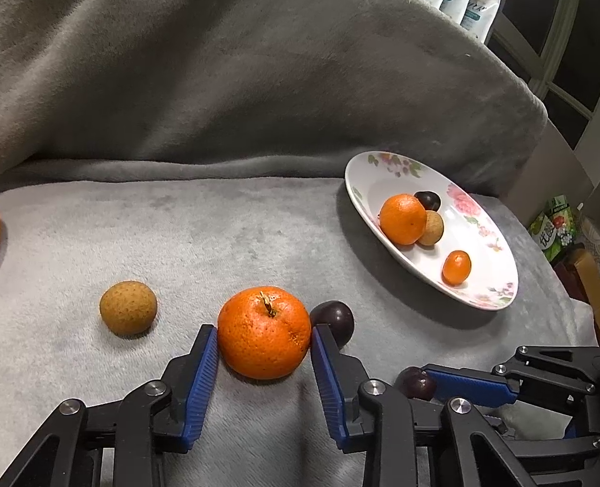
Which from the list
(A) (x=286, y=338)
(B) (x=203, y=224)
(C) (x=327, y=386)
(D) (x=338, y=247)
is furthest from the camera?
(D) (x=338, y=247)

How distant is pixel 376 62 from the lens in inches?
7.71

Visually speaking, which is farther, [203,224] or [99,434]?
[203,224]

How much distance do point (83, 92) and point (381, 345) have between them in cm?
24.0

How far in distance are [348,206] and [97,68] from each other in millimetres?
210

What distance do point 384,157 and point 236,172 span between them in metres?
0.140

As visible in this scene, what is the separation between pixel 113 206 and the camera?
163mm

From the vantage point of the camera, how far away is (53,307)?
0.106 meters

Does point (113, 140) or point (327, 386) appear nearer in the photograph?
point (327, 386)

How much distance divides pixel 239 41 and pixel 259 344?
18.3 cm

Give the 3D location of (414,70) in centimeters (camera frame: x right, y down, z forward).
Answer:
(10.5, -15.2, 21.3)

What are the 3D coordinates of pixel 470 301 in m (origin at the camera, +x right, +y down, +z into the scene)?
(0.107, 0.034, 0.159)

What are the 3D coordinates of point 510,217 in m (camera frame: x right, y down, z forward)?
(0.330, -0.043, 0.371)

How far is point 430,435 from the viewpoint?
6.5 cm

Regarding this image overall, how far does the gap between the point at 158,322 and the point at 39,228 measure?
0.350 feet

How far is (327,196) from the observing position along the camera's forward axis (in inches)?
9.32

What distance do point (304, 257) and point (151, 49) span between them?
0.166 m

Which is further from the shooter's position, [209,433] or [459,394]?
[459,394]

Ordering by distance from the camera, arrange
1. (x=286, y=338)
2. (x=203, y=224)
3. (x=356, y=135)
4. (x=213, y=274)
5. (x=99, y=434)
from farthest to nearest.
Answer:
(x=356, y=135) > (x=203, y=224) > (x=213, y=274) > (x=286, y=338) > (x=99, y=434)

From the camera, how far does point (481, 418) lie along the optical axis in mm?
60

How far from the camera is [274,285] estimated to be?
16.2cm

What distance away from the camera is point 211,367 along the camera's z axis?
0.100 meters

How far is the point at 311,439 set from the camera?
109 mm
